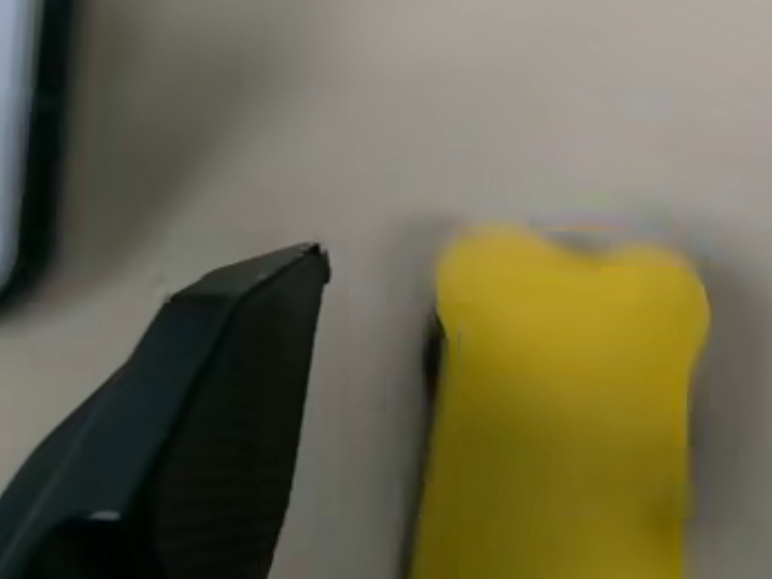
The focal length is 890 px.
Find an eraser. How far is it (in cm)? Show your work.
Pixel: (553, 467)
Opposite edges: (419, 479), (691, 488)
Span in pixels = sqrt((691 - 419)^2 + (488 - 479)^2) = 272 px
Physical span ≈ 3.6 cm
Distance from the camera = focal length * physical span / span in pixels = 890 * 3.6 / 272 = 11.8 cm
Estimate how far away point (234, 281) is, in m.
0.082
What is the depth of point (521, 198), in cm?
13.1
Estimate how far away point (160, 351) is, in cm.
7.1
